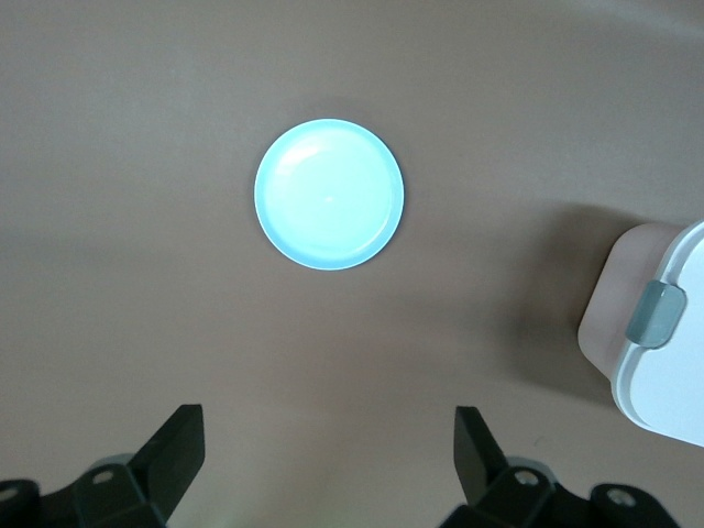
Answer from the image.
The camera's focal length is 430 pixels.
Q1. tool tip to the blue plate seen at (328,187), in tool frame
A1. left: 2 cm; up: 13 cm; forward: 38 cm

